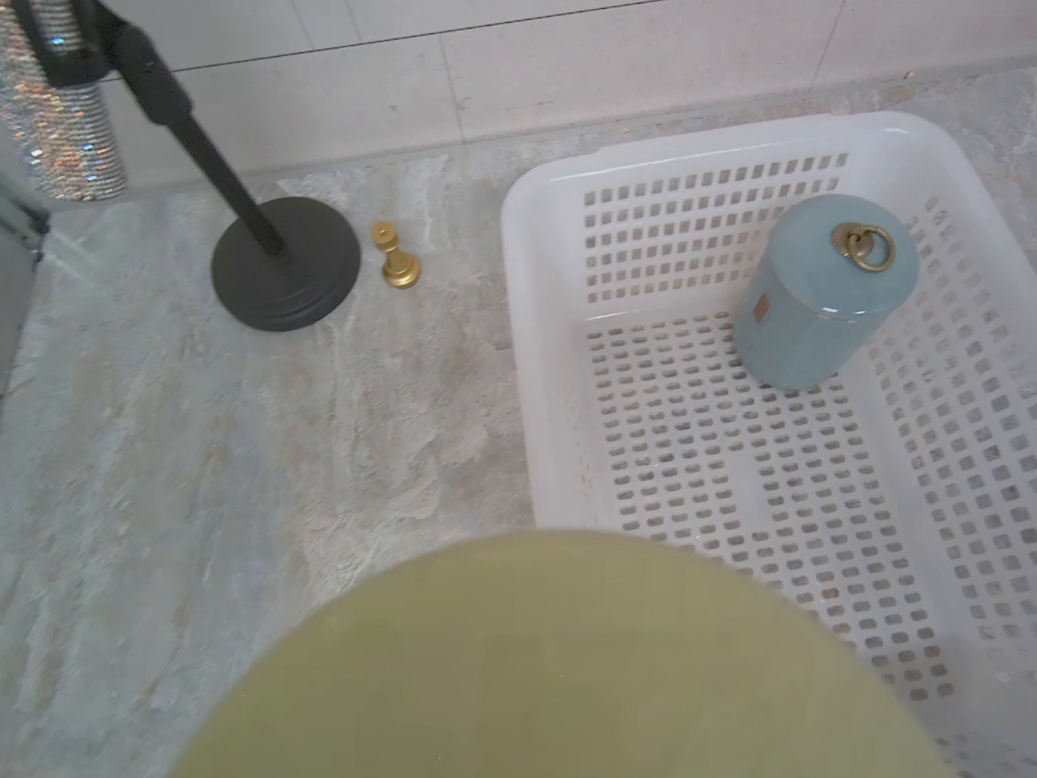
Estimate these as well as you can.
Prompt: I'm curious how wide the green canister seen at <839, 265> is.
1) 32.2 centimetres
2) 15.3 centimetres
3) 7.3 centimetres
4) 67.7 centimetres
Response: 3

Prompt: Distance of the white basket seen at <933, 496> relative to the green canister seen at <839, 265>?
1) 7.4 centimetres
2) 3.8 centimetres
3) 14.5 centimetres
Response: 3

